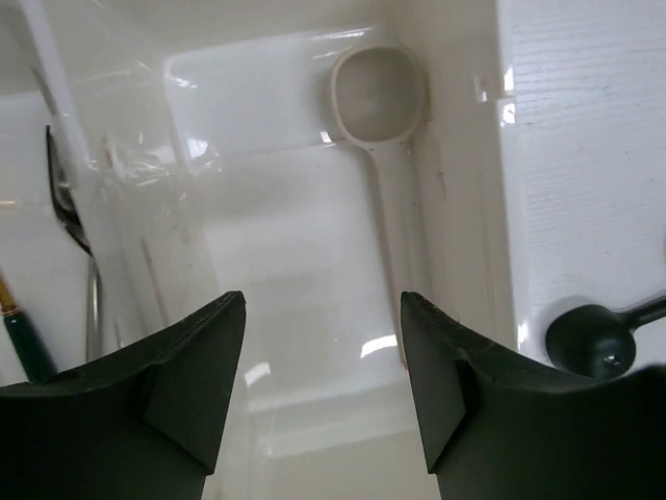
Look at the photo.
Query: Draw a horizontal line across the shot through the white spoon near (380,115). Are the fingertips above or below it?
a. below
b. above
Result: a
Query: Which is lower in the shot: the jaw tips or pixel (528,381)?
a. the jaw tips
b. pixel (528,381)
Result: b
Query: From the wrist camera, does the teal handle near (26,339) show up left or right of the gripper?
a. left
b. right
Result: a
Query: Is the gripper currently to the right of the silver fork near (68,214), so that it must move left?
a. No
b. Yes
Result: b
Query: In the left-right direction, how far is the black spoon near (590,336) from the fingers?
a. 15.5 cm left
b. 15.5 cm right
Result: b
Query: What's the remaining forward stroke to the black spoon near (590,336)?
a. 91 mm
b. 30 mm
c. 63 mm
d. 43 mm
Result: b
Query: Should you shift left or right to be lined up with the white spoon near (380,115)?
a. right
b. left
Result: a
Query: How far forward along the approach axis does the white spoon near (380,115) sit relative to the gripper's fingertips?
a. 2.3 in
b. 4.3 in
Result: b
